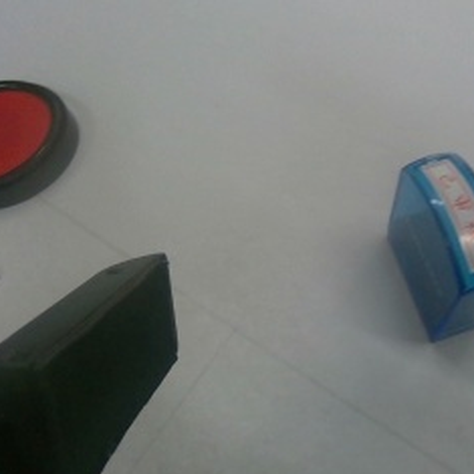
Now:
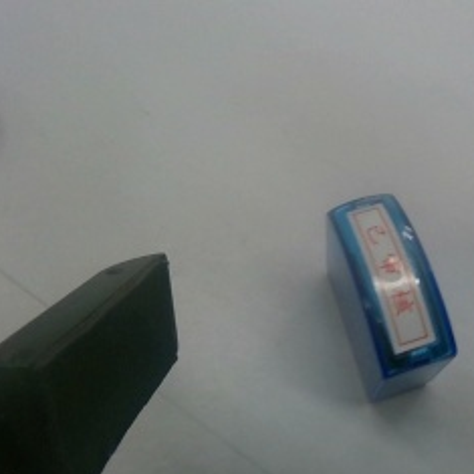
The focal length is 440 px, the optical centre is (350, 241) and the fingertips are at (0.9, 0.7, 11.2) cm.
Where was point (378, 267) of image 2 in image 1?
[452, 205]
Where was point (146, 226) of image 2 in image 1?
[221, 201]
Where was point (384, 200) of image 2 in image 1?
[450, 156]
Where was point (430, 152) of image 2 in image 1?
[470, 132]
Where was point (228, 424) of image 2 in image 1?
[308, 362]
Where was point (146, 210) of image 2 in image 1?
[220, 188]
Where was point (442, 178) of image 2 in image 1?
out of view
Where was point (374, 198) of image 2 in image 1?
[440, 155]
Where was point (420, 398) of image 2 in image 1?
out of view
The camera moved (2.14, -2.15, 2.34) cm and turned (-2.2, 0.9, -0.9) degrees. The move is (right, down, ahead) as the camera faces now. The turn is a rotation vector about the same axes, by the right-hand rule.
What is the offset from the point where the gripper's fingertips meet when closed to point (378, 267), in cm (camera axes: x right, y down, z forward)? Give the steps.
In image 1: (452, 205)
Lens distortion: small
Without the rotation = (452, 205) rotated by (2.2, -0.9, 0.9) degrees = (446, 190)
Shift in y = 190 - 267 = -77 px
Pixels from centre = 190 - 241 = -51 px
Depth = (focal length · move down - pixels from centre · move ahead) / shift = (440 · (-2.15) - (-51) · 2.34) / (-77) = (-946 - (-119.34)) / (-77) = -826.66 / (-77) = 10.7 cm
Right of the camera = (x - centre x) · depth / focal length = (378 - 350) · 10.7 / 440 = 0.7 cm
Down from the camera = (y - centre y) · depth / focal length = (267 - 241) · 10.7 / 440 = 0.6 cm
From the fingertips = (right, down, depth) - fingertips = (0.7, 0.6, 10.7) - (0.9, 0.7, 11.2) = (-0.2, -0.1, -0.5) cm
Between the fingers? yes
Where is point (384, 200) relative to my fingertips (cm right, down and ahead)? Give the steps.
In image 1: (450, 156)
Lens distortion: small
Without the rotation = (450, 156) rotated by (2.2, -0.9, 0.9) degrees = (445, 140)
Shift in x = 445 - 384 = 61 px
Pixels from centre = 445 - 350 = 95 px
Depth = (focal length · move right - pixels from centre · move ahead) / shift = (440 · 2.14 - 95 · 2.34) / 61 = (941.6 - 222.3) / 61 = 719.3 / 61 = 11.8 cm
Right of the camera = (x - centre x) · depth / focal length = (384 - 350) · 11.8 / 440 = 0.9 cm
Down from the camera = (y - centre y) · depth / focal length = (200 - 241) · 11.8 / 440 = -1.1 cm
From the fingertips = (right, down, depth) - fingertips = (0.9, -1.1, 11.8) - (0.9, 0.7, 11.2) = (0.0, -1.8, 0.6) cm
Between the fingers? maybe
